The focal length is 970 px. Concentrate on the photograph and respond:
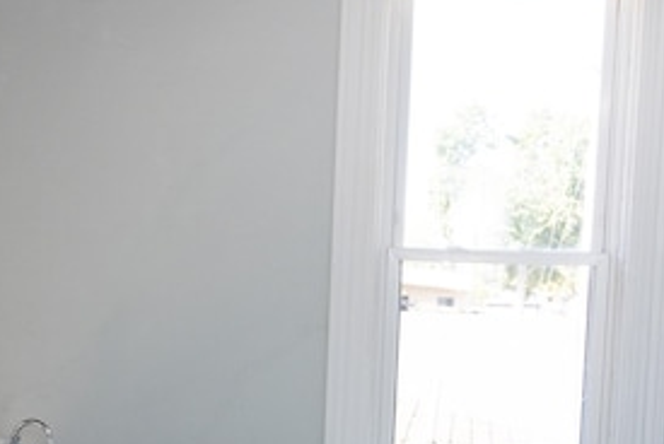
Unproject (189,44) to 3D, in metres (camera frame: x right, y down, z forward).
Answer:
(-0.48, -0.58, 3.25)

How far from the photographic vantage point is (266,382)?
3.16m

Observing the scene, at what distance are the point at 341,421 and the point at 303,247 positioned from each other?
58cm

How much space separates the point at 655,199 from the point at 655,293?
279mm

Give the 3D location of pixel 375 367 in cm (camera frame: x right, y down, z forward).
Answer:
(14, 47, 312)

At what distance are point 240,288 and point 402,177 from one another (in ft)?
2.07

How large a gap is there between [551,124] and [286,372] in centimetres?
114

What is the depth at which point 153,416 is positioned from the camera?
319 cm

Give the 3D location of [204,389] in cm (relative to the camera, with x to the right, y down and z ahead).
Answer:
(-43, 56, 318)

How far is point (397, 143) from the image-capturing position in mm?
3203

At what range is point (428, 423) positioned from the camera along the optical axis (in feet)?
10.5

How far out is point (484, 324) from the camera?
10.4 feet

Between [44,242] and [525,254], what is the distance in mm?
1591

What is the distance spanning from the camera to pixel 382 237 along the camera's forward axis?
10.3ft

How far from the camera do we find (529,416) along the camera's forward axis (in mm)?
3176

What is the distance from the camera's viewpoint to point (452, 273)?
317 centimetres

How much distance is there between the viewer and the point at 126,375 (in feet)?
10.5

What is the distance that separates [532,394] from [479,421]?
0.19m
